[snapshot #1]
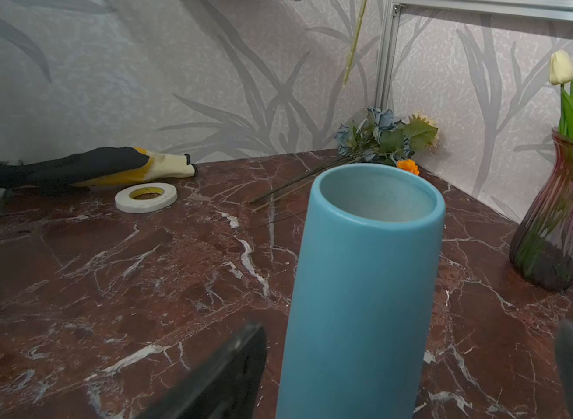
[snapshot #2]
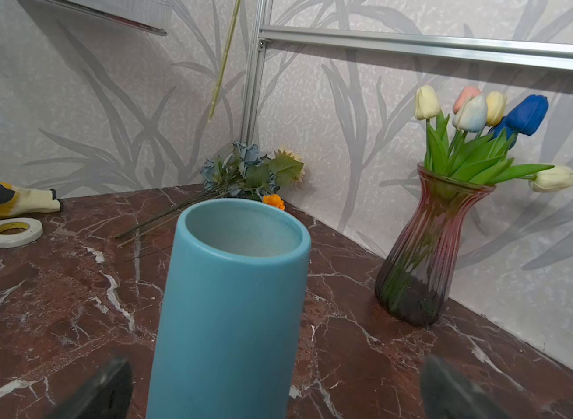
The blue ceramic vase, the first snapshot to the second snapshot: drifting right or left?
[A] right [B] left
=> B
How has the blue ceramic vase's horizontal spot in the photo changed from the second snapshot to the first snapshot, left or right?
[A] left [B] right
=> B
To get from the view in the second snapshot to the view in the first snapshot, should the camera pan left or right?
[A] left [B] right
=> A
